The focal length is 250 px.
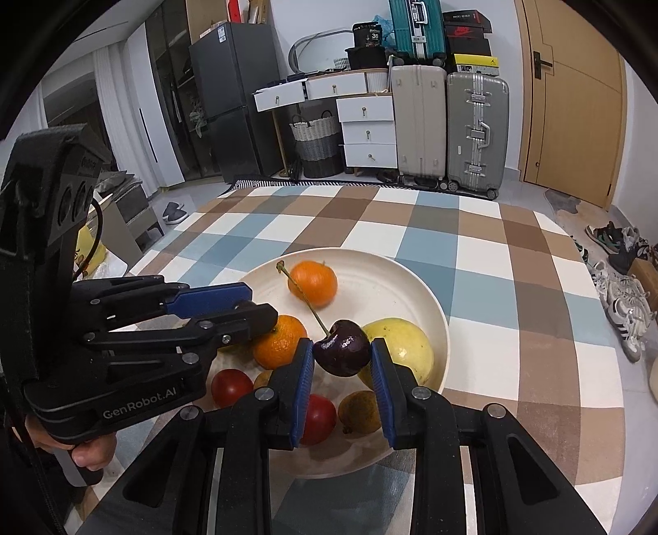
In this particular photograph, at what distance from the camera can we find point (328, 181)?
2.024 metres

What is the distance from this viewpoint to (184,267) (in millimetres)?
338

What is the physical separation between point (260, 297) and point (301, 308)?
46 millimetres

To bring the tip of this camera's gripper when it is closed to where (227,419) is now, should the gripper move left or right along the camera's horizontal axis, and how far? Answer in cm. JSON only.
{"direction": "left", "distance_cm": 3.9}

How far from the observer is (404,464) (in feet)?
0.432

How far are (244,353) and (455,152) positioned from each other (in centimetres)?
197.0

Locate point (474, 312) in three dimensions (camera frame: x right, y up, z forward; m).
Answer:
(0.124, -0.026, 0.211)

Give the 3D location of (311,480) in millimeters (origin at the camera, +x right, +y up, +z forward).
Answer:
(-20, -130, 130)

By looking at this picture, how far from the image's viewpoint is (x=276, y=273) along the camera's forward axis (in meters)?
0.256

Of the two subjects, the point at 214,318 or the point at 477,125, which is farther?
the point at 477,125

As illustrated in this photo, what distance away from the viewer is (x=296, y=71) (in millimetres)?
1763

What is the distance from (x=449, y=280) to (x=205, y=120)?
2.838 metres

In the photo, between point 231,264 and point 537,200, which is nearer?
point 231,264

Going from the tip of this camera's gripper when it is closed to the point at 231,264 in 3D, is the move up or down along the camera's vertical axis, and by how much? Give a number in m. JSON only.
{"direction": "up", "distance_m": 0.064}

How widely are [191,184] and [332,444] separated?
11.817 ft

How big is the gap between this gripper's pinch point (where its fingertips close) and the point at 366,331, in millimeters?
31

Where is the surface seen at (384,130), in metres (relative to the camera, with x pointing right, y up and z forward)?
(0.340, 1.207, 1.693)

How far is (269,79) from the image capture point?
1.731 m

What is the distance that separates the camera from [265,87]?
1.683 metres

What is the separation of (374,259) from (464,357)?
0.123 meters

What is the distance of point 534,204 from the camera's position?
58.19 inches

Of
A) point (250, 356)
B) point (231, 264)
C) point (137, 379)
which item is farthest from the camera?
point (231, 264)

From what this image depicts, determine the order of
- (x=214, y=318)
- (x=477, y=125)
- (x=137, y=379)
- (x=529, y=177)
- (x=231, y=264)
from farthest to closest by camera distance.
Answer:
(x=529, y=177) → (x=477, y=125) → (x=231, y=264) → (x=214, y=318) → (x=137, y=379)

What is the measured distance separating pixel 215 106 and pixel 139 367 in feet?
8.661

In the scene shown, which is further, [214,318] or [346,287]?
[346,287]

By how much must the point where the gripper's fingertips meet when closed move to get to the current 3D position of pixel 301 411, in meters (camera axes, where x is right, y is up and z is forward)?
(-0.015, -0.007, -0.050)

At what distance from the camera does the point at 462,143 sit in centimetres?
150.0
